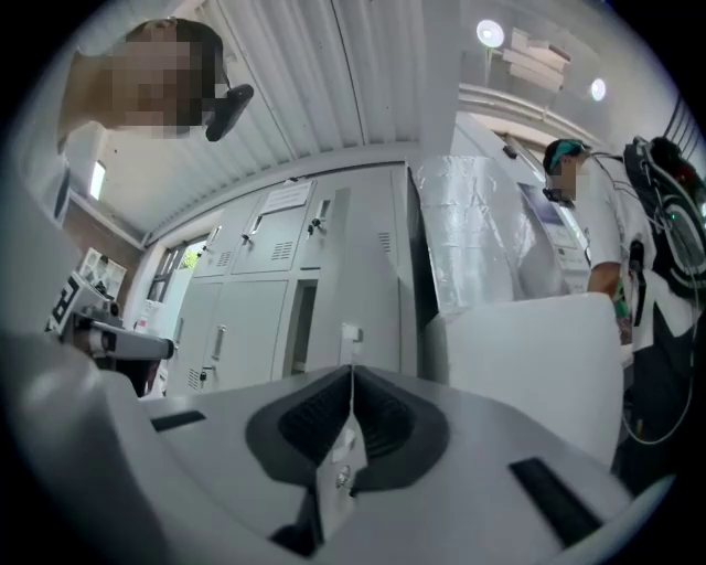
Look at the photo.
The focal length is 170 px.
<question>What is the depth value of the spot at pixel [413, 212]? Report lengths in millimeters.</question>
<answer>About 472 mm.</answer>
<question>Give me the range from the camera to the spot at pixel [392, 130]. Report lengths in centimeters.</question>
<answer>About 119.3 cm.</answer>
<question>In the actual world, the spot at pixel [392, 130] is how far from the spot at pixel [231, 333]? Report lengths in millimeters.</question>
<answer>About 1864 mm.</answer>
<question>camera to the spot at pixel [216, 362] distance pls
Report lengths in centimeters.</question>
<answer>About 38.5 cm.</answer>
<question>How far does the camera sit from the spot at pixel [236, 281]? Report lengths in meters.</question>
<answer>About 0.487 m.</answer>
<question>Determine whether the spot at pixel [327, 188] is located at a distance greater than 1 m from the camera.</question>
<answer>No.</answer>
